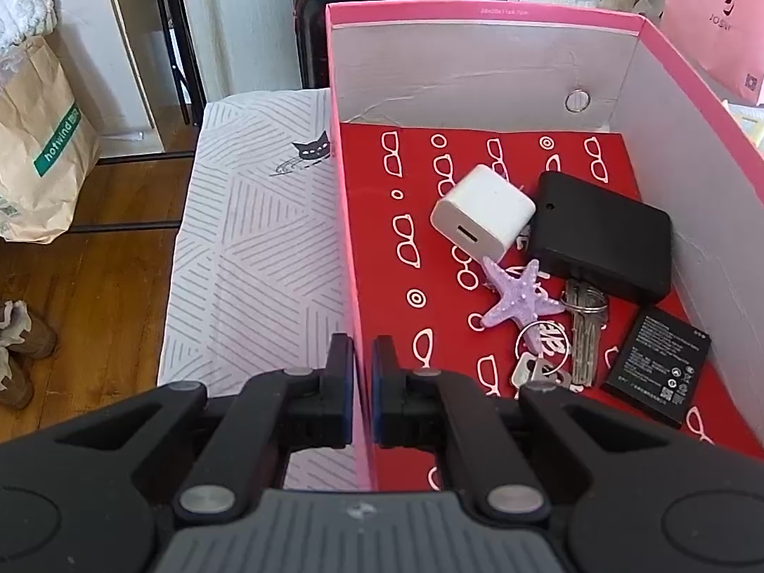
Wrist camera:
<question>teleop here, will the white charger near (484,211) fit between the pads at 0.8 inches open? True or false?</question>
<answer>False.</answer>
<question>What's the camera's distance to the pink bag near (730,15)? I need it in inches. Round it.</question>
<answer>28 inches.</answer>
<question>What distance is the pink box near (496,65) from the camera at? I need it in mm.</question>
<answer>303 millimetres.</answer>
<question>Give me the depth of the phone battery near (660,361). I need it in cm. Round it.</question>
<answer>23 centimetres.</answer>
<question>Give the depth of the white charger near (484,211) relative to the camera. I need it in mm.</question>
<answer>261 millimetres.</answer>
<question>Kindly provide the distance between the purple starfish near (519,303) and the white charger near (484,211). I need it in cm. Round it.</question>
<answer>5 centimetres.</answer>
